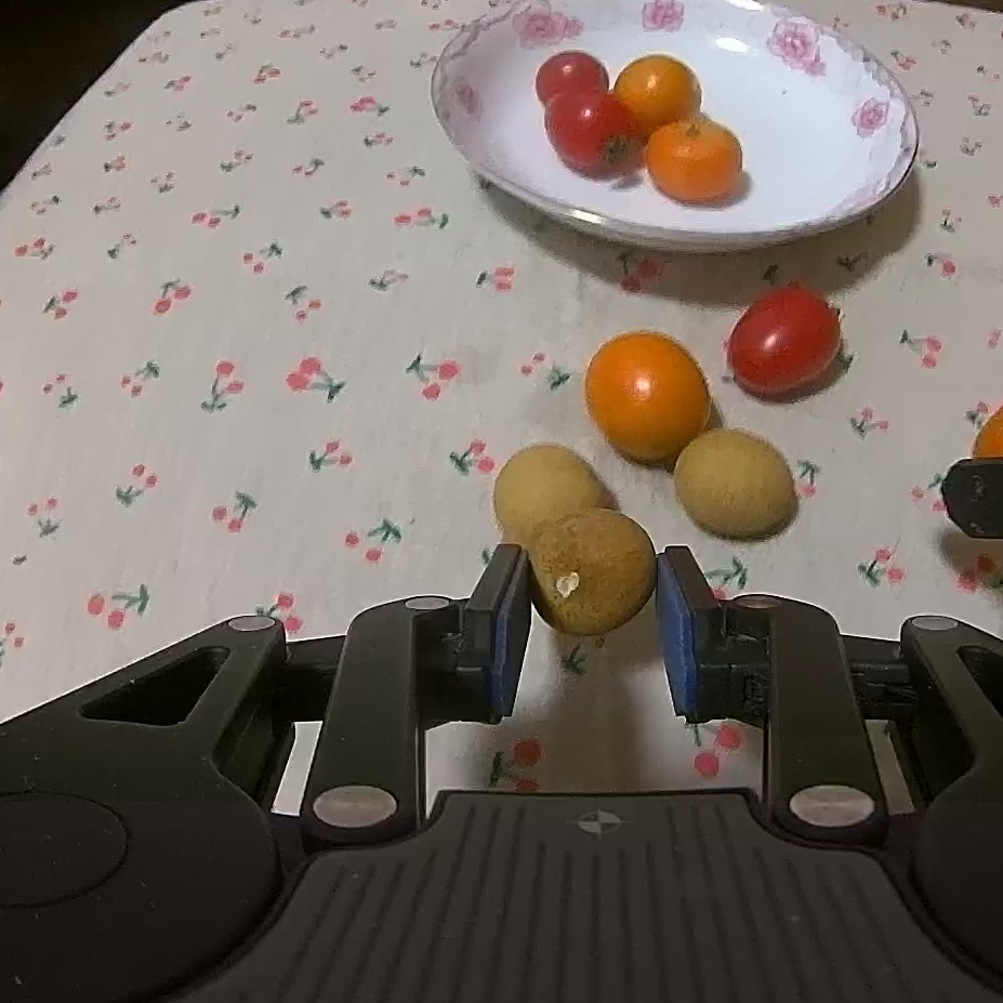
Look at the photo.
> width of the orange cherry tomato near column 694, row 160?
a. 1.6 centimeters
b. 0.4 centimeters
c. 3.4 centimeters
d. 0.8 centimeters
c. 3.4 centimeters
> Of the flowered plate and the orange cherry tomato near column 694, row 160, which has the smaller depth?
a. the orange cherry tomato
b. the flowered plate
a. the orange cherry tomato
